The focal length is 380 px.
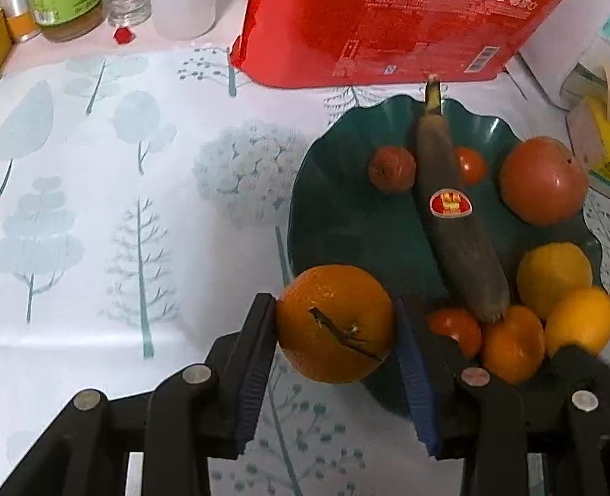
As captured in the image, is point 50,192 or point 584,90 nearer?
point 50,192

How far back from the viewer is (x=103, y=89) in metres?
0.252

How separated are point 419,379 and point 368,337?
0.025 meters

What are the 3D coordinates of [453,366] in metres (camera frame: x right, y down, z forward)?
(0.037, 0.031, 0.086)

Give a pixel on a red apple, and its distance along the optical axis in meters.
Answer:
(543, 179), 0.216 meters

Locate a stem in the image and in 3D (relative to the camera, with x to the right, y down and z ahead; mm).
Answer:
(336, 331), at (9, 24, 106)

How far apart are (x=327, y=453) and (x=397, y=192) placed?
0.531 ft

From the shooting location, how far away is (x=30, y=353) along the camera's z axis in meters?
0.166

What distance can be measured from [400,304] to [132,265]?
15.7 centimetres

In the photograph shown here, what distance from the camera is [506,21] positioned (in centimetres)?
23.9

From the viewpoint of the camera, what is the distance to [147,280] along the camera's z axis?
0.199 metres

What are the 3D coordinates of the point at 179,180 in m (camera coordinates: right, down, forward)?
(-0.081, -0.042, 0.229)

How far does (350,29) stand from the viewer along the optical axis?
0.731 feet

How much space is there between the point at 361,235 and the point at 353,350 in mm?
128

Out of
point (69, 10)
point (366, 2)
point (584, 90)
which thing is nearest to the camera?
point (366, 2)

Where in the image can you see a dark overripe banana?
(455,225)

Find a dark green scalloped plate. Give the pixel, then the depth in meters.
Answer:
(351, 219), 0.229 meters

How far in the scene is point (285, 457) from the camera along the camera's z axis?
0.172m

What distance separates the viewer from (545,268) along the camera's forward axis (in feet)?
0.641

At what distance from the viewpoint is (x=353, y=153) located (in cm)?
24.1

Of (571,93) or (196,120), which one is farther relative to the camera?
(571,93)
